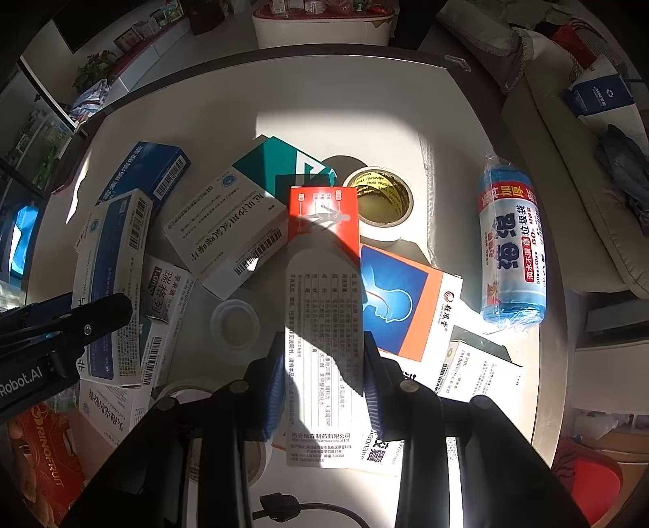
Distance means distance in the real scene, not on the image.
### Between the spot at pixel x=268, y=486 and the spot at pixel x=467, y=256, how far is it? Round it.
22 cm

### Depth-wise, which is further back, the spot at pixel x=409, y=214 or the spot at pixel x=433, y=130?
the spot at pixel x=433, y=130

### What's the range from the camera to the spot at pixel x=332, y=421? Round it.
10 cm

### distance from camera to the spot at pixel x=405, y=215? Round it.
14 cm

